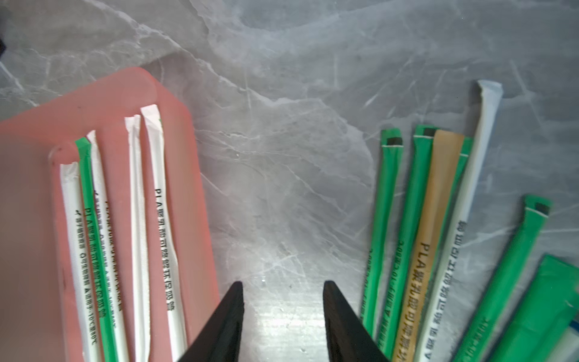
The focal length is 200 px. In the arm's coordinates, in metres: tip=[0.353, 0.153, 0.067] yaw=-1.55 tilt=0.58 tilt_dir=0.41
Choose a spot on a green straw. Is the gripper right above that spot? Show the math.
Green straw: pixel (390, 141)
Spot straight below the gripper: (302, 257)
Offset right in the picture ≈ 0.060 m
Offset up in the picture ≈ 0.077 m
Picture right, in the arm's axes = (cos(yaw), sin(yaw)) = (cos(-1.55), sin(-1.55)) = (0.021, -1.000)
Picture up, in the arm's axes = (-sin(yaw), cos(yaw)) = (1.000, 0.021)
Move = offset right × picture right + offset up × picture up = 0.060 × (0.021, -1.000) + 0.077 × (1.000, 0.021) = (0.078, -0.058) m
Goal = tip + move = (0.353, 0.153) + (0.078, -0.058) = (0.431, 0.095) m
Distance to move = √(0.078² + (-0.058)²) = 0.097 m
Lined up (within 0.02 m)? 0.097 ≥ 0.02, so no
